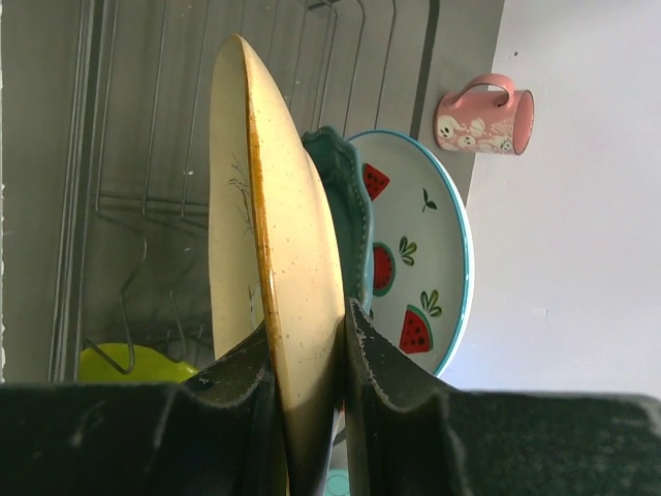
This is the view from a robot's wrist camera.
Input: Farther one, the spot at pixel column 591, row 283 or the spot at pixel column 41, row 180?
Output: Between the spot at pixel column 591, row 283 and the spot at pixel column 41, row 180, the greater distance from the camera belongs to the spot at pixel column 591, row 283.
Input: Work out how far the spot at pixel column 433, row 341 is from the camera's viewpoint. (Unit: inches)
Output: In camera coordinates, the spot at pixel column 433, row 341 has a depth of 10.1 inches.
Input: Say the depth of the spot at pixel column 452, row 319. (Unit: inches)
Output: The distance from the camera to the spot at pixel column 452, row 319 is 9.5 inches.
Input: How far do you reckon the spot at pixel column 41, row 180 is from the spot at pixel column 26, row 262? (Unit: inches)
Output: As the crow flies, the spot at pixel column 41, row 180 to the spot at pixel column 26, row 262 is 2.0 inches.
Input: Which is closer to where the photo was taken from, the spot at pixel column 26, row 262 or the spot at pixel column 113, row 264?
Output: Between the spot at pixel column 26, row 262 and the spot at pixel column 113, row 264, the one closer to the camera is the spot at pixel column 26, row 262.
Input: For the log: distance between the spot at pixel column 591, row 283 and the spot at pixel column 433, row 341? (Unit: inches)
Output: The spot at pixel column 591, row 283 and the spot at pixel column 433, row 341 sit about 20.9 inches from each other.
